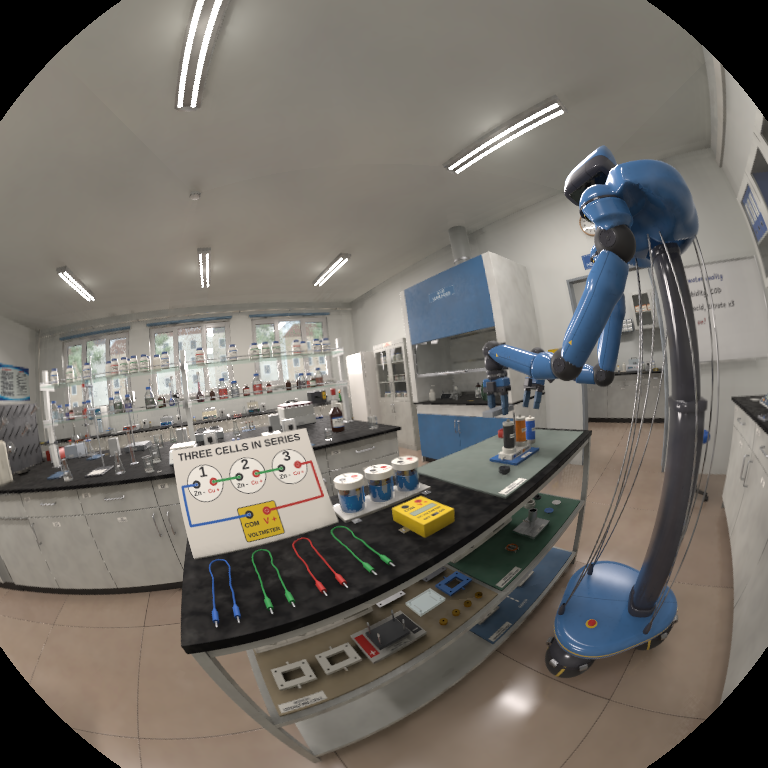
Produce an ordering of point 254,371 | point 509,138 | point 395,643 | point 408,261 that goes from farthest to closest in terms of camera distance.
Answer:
point 254,371 → point 408,261 → point 509,138 → point 395,643

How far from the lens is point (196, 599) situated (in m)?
0.355

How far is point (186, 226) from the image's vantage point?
2130 mm

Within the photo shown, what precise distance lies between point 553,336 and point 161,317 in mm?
6409

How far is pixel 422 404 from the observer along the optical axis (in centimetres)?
355.4

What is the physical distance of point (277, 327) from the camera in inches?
221.97

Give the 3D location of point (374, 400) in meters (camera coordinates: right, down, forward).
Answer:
(-0.174, 0.302, 5.127)

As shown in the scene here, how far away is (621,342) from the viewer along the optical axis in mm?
3873

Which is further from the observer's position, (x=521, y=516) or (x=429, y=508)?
(x=521, y=516)

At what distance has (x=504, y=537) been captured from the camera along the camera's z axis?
1.048 m

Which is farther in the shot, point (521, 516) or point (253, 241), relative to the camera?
point (253, 241)

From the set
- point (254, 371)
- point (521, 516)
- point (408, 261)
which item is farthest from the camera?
point (254, 371)

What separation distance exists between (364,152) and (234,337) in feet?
14.651

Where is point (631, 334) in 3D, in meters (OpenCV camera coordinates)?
(4.545, -0.909, 3.675)

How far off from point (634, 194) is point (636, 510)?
2.232 metres

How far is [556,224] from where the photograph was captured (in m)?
2.383

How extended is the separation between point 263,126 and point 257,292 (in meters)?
3.799

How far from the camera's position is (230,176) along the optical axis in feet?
5.461

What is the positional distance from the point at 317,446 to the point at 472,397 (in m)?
2.263

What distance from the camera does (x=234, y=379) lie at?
503.1 centimetres

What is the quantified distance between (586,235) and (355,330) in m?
5.157

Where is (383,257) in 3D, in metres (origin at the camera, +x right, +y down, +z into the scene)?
(-0.008, -1.986, 4.098)

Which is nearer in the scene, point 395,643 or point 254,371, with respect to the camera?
point 395,643
